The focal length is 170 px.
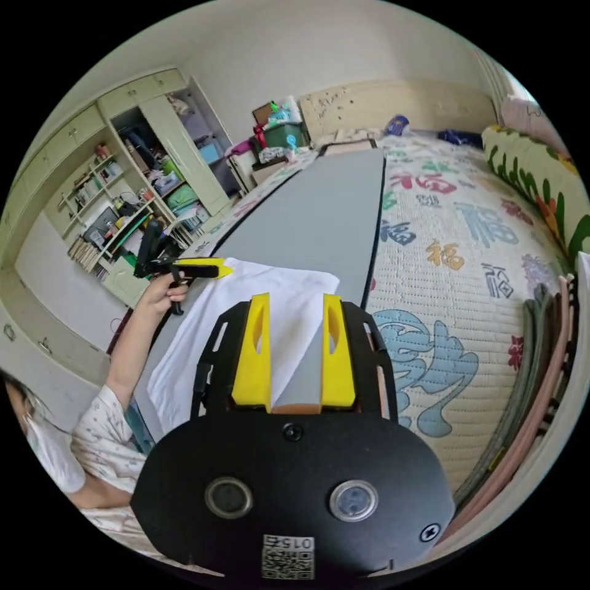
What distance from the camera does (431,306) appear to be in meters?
0.333

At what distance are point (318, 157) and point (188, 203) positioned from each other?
3.282 meters

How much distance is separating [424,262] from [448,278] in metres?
0.084

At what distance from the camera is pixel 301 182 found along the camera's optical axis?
1132 mm

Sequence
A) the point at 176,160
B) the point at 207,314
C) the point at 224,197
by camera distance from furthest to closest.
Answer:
the point at 224,197 → the point at 176,160 → the point at 207,314

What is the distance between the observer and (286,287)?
49.7cm

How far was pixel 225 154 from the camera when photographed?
293.8cm

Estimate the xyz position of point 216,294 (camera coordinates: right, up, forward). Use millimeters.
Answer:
(-280, 17, 606)

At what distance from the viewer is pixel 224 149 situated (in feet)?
11.142

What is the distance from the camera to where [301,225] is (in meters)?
0.701

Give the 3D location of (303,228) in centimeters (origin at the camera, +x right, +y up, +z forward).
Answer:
(4.8, 28.4, 67.6)

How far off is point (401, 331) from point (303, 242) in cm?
44.1

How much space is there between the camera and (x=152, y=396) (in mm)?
445

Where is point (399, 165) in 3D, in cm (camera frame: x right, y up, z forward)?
(76.6, 94.9, 87.7)

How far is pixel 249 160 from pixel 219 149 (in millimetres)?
1556

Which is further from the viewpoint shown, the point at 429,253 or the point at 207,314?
the point at 207,314

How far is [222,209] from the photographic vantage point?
4.090m

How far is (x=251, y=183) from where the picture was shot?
336.5 centimetres

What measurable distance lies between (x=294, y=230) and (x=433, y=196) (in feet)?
2.167

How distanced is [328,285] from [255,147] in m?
3.896

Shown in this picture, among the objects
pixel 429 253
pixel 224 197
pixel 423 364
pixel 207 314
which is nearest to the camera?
pixel 423 364

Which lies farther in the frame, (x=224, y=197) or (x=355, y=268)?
(x=224, y=197)

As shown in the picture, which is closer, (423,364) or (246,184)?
(423,364)
